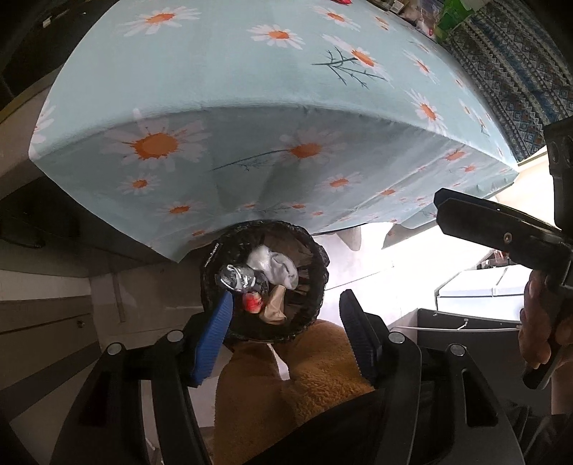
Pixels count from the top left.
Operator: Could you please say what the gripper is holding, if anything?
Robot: Nothing
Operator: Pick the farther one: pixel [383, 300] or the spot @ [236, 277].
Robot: pixel [383, 300]
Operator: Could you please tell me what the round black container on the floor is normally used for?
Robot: Holding rubbish
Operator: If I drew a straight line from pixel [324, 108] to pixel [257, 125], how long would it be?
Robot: 0.040 meters
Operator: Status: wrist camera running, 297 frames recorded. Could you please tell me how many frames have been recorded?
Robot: 297 frames
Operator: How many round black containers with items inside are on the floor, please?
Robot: One
